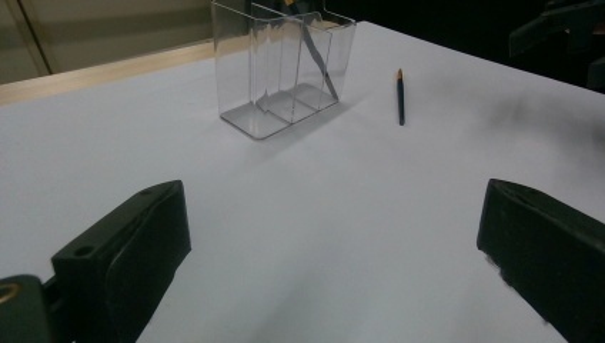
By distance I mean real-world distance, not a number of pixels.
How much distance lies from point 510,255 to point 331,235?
12.8cm

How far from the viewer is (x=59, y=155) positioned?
0.231m

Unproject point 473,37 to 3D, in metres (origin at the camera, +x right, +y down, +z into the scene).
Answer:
(0.565, -0.444, 1.022)

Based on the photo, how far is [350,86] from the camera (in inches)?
15.03

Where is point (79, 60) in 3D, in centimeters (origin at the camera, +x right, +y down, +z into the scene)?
(-90.1, -44.6, 123.6)

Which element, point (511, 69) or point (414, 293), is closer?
point (414, 293)

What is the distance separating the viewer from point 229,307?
6.26 inches

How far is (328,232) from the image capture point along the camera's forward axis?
0.204 metres

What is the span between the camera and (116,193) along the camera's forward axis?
0.208 meters

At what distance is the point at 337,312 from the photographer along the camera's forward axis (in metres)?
0.164

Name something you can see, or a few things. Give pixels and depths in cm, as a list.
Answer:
- organiser [286,70]: 25.0 cm

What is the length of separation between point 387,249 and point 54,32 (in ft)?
4.794

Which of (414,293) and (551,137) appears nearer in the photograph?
(414,293)

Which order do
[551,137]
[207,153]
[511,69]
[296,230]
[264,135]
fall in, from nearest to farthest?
[296,230] < [207,153] < [264,135] < [551,137] < [511,69]

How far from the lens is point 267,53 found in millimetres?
226

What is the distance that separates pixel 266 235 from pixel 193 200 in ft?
0.189

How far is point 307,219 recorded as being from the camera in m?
0.211

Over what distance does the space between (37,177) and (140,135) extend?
2.97 inches
